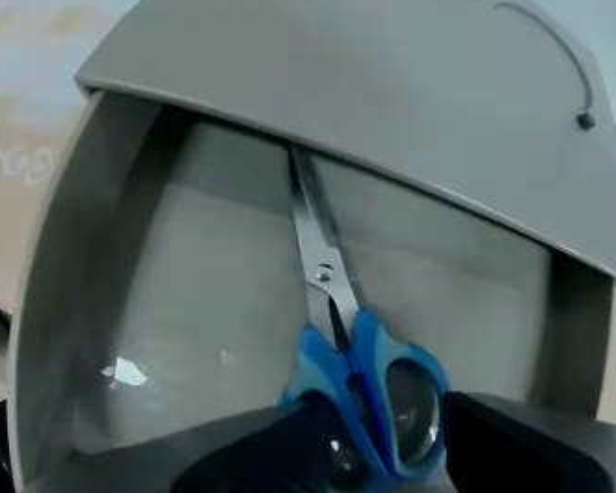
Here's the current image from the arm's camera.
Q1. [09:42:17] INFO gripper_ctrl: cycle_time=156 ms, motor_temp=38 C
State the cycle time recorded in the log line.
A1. The recorded cycle time is 156 ms.

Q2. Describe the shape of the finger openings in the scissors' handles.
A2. Elongated oval loops

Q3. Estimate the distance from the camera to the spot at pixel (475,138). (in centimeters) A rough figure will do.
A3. 8 cm

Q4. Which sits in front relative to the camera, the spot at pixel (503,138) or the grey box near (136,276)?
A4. The spot at pixel (503,138)

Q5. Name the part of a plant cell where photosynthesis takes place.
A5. The chloroplast

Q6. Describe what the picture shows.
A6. A pair of scissors with blue handles lies in an open grey drawer or box, with the dark gripper fingers close to the handles.

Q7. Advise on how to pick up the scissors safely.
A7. Keep the blades closed and grip the handles.

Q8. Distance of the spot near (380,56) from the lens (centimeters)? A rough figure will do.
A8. 9 cm

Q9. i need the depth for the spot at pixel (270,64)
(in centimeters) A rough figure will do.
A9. 8 cm

